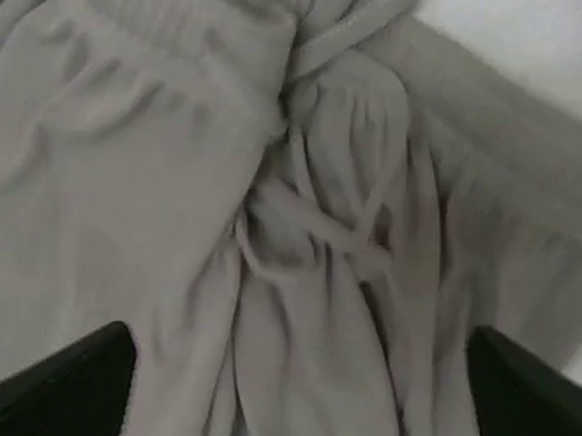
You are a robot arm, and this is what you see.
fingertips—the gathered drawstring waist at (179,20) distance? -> Approx. 16.5 cm.
